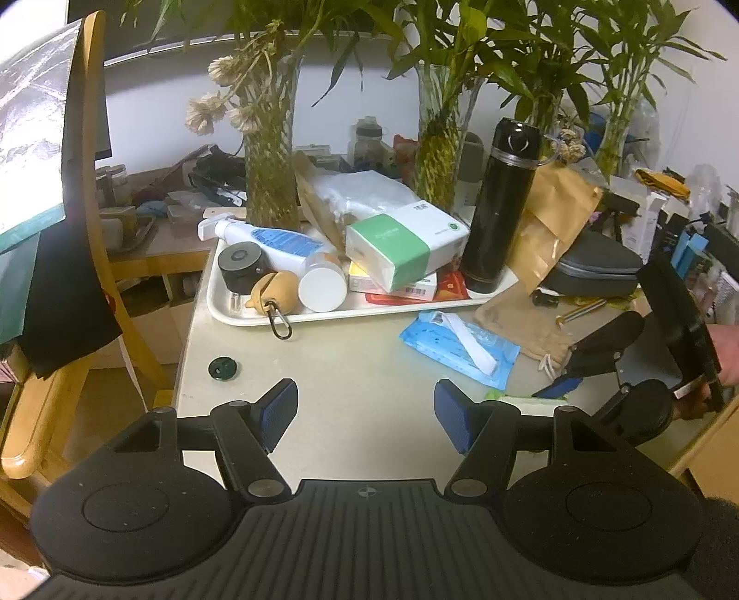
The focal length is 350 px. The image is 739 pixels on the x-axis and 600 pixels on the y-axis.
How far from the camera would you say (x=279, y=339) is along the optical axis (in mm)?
371

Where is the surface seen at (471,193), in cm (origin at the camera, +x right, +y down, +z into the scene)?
(26.4, -28.4, 79.6)

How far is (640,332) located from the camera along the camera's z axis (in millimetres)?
232

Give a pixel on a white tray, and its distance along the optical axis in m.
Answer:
(258,319), 0.366 m

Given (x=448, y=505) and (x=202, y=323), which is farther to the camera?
(x=202, y=323)

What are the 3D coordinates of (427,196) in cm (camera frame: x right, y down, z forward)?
(9.7, -17.3, 51.2)

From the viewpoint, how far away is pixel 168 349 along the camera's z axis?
2.612ft

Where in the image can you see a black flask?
(502, 208)

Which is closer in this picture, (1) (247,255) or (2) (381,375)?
(2) (381,375)

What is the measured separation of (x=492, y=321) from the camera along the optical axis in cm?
41.2

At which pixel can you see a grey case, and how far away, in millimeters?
(591, 268), 420 millimeters

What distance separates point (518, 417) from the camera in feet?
0.29

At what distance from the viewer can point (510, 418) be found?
0.293 ft

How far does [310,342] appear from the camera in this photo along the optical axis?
1.225ft

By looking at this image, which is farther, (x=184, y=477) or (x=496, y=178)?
(x=496, y=178)

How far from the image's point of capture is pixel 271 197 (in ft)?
1.55

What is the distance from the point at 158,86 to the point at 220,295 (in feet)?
2.63

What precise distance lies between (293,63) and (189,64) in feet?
2.05

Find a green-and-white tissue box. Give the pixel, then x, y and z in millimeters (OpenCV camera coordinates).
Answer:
[402,239], at (42, -79, 393)

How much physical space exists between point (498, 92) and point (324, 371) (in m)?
1.03

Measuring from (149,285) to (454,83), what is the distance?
2.632ft
